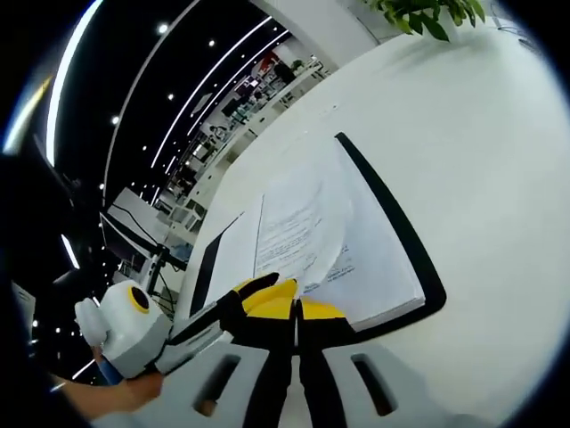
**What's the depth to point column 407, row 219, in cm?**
14.6 centimetres

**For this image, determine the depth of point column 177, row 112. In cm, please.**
397.7 centimetres

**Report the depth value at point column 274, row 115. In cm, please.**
206.3 centimetres

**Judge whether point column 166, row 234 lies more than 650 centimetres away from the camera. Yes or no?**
No

